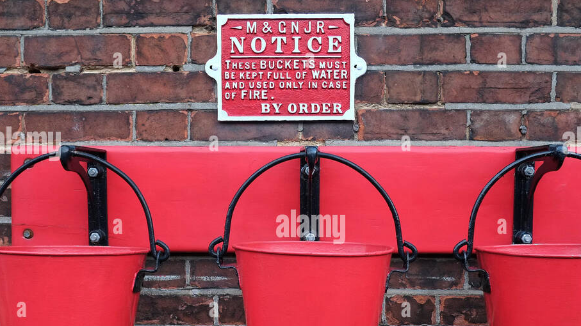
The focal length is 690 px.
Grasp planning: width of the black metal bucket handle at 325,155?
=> 31 centimeters
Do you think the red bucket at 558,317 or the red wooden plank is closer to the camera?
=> the red bucket
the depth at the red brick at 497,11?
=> 148 centimeters
